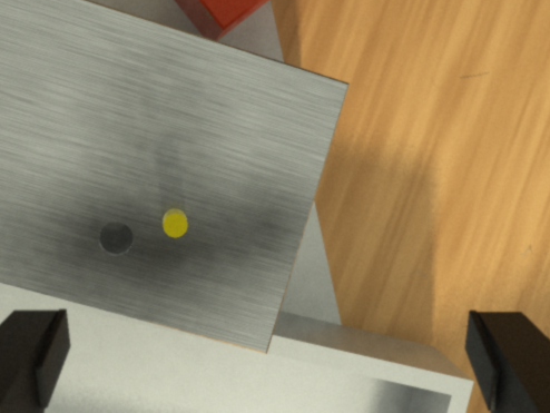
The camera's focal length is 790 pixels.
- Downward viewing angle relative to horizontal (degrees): 79 degrees
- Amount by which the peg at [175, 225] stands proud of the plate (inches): 0.4 in
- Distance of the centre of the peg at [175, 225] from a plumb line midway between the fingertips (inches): 0.5 in
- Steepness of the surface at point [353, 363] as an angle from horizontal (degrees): 0 degrees
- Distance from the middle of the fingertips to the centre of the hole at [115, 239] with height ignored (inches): 1.1 in
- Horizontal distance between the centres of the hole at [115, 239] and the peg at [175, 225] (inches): 0.6 in
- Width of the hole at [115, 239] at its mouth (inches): 0.4 in
